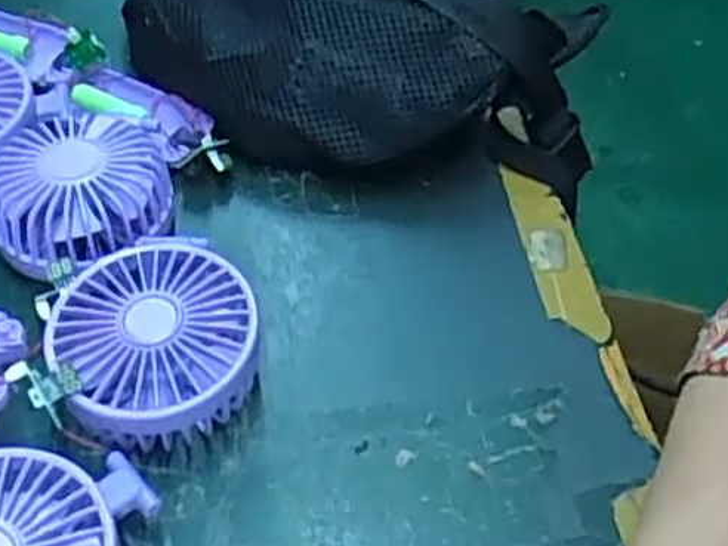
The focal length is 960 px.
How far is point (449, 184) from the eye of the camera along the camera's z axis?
0.520 metres

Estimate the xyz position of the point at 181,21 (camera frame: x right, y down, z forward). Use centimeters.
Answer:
(-10.6, -14.6, 54.5)

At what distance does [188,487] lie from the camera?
1.345 feet

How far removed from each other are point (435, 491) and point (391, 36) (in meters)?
0.228

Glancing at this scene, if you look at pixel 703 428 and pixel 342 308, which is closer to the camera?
pixel 703 428

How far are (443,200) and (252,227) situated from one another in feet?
0.341

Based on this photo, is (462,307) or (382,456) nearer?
(382,456)

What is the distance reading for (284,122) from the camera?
49.0 cm

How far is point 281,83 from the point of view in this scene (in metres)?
0.482

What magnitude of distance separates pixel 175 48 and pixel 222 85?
0.049 meters

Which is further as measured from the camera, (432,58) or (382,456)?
(432,58)

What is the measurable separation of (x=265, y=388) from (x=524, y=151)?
0.203 meters

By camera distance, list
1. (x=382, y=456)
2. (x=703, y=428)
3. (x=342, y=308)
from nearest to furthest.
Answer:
(x=703, y=428) < (x=382, y=456) < (x=342, y=308)

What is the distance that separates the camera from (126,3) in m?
0.574

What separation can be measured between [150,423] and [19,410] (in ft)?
0.182

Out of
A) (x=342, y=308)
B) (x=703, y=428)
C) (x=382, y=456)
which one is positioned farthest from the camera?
(x=342, y=308)

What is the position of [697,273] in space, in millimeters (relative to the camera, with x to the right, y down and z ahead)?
(566, -3, 1627)

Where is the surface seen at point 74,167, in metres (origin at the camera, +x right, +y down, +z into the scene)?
(-0.138, -0.051, 0.455)

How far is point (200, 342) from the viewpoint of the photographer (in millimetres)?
406

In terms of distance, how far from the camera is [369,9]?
49.2 centimetres

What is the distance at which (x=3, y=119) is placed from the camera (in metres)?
0.488

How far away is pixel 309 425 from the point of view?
43.1 cm

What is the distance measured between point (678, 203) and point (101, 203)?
135.4 centimetres
